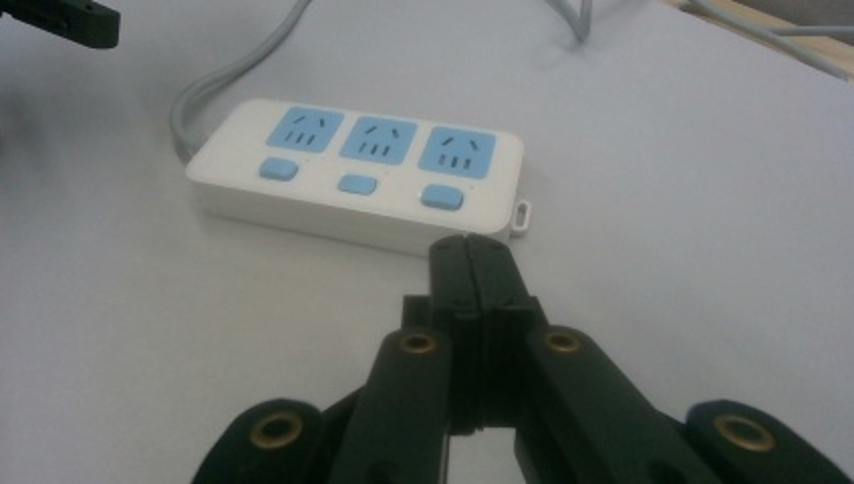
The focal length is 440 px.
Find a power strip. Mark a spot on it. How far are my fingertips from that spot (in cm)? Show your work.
Where the fingertips would meet: at (460, 275), depth ≈ 11.2 cm
Power strip: at (387, 182), depth ≈ 21.0 cm
Ahead = object depth - fingertip depth = 21.0 - 11.2 = 9.8 cm
Right of the fingertips ≈ -2.7 cm
Down from the fingertips ≈ -3.7 cm
Straight-line distance = √(ahead² + right² + down²) = √(9.8² + (-2.7)² + (-3.7)²) = 10.8 cm
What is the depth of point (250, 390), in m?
0.182
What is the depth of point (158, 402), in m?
0.180
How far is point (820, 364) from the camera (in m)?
0.182
